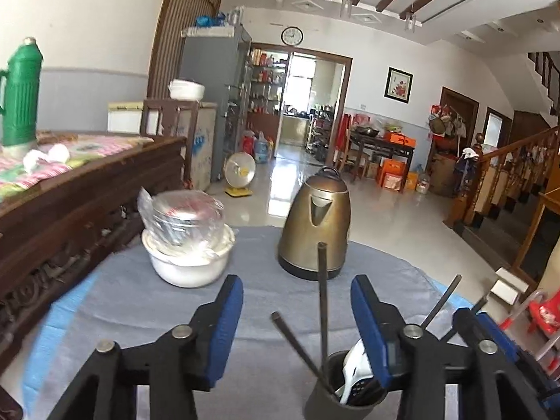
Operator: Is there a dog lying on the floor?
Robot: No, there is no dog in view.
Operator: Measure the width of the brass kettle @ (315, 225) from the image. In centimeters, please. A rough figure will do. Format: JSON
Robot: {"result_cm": 13}
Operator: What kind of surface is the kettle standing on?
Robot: It is standing on a table covered with a grey cloth.
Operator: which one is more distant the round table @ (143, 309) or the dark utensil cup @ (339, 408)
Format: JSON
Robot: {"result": "round table"}
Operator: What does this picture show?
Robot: A robot's or hand-held gripper's dark fingers reach over a grey-covered table holding a metallic kettle, a white bowl and a dark cup of utensils, with a home interior behind.
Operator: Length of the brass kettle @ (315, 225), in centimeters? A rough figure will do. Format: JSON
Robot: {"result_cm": 23}
